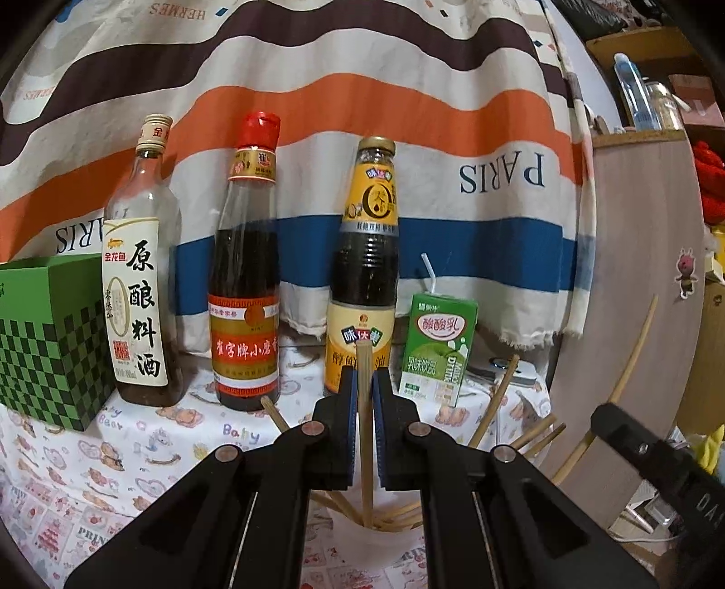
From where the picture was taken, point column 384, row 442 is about 8 centimeters away.
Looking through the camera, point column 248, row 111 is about 20 centimeters away.
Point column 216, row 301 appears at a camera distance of 20 centimeters.
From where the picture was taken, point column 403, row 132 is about 23 centimeters away.
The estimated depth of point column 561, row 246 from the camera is 21 centimeters.
